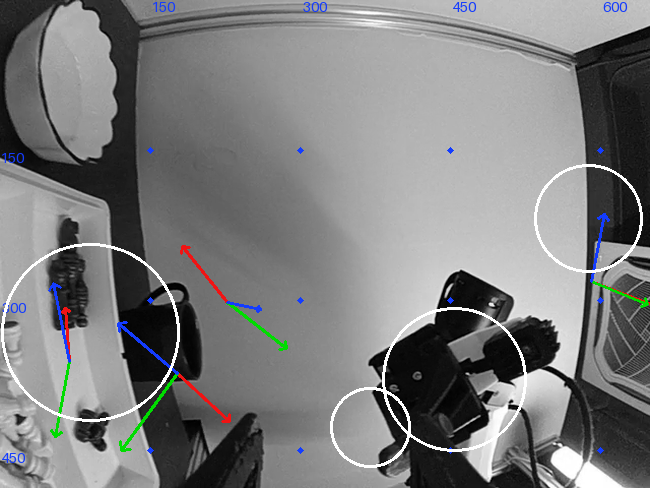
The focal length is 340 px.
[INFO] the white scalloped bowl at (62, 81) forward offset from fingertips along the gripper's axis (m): 0.19
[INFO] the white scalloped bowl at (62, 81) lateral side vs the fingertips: left
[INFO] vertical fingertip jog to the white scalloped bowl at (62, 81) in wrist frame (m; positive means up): +0.14
